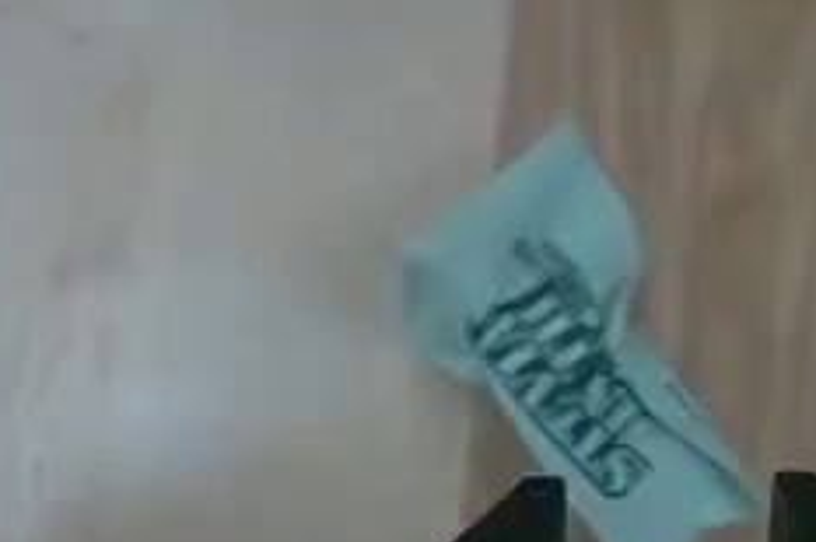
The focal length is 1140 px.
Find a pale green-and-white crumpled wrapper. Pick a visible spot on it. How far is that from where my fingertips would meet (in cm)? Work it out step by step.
Where the fingertips would meet: at (684, 528), depth ≈ 11.0 cm
Pale green-and-white crumpled wrapper: at (565, 354), depth ≈ 13.7 cm
Forward = object depth - fingertip depth = 13.7 - 11.0 = 2.7 cm
Right of the fingertips ≈ -1.2 cm
Down from the fingertips ≈ -1.6 cm
Distance = sqrt(forward^2 + right^2 + down^2) = sqrt(2.7^2 + (-1.2)^2 + (-1.6)^2) = 3.4 cm
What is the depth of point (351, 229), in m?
0.138
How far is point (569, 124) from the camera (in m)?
0.142
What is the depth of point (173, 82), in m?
0.137
